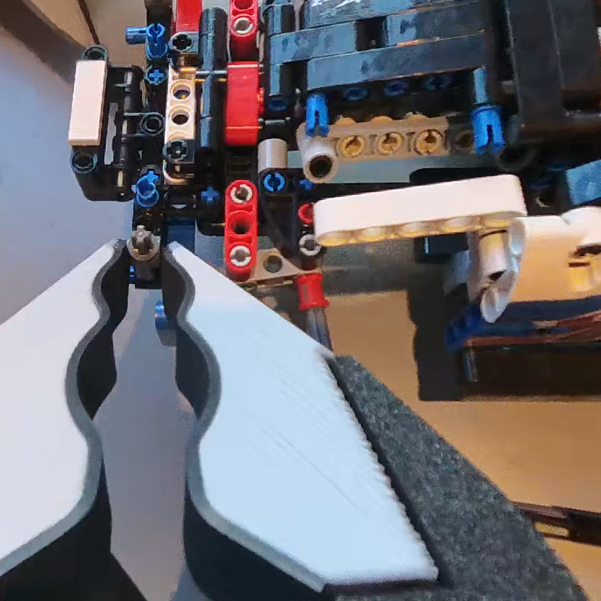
Seen from the camera, which is farther off, the spot at (497, 188) or the spot at (246, 9)? Format: JSON
Answer: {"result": "spot at (246, 9)"}
what is distance between the spot at (391, 582) and the small grey pin @ (142, 241)
Measure in mm. Format: JSON
Answer: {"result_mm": 90}
Please report how much more distance separates the camera from the spot at (362, 412) than from the spot at (391, 582). Measure in mm. Format: JSON
Answer: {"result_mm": 23}
